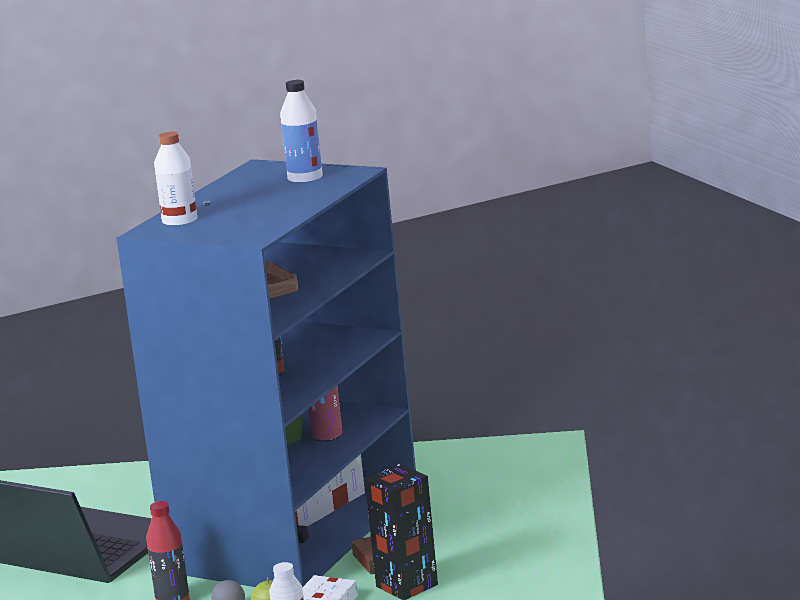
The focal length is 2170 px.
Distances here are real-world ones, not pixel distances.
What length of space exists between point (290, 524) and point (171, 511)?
0.226 m

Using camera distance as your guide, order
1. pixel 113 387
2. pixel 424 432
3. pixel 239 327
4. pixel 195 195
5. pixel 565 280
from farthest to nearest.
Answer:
pixel 565 280
pixel 113 387
pixel 424 432
pixel 195 195
pixel 239 327

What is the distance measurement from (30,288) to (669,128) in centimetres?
237.6

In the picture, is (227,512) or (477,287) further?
(477,287)

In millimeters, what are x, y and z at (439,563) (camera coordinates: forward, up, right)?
(3541, -430, 64)

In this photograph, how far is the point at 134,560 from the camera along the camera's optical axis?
3636 mm

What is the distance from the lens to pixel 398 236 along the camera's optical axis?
7.437 meters

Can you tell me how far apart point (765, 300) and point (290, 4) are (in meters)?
1.871

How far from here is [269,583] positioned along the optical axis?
11.180ft

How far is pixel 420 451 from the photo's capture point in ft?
12.999

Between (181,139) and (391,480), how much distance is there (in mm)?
3894

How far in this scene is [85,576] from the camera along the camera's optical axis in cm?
359.9

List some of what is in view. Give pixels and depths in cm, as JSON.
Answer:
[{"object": "laptop", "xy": [65, 534], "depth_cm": 354.4}, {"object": "bottle", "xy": [285, 583], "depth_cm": 329.7}]

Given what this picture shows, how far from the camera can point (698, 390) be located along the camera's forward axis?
5961 millimetres

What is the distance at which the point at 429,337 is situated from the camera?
21.390ft

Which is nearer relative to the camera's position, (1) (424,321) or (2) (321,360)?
(2) (321,360)

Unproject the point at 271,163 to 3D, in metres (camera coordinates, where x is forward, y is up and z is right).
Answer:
(3.705, 0.233, -0.219)

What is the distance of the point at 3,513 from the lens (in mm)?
3584
